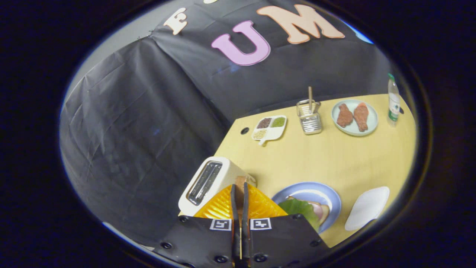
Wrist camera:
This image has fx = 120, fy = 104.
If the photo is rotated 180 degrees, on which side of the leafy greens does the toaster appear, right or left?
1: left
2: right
2: right
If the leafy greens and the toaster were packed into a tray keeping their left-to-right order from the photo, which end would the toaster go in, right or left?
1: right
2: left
2: left
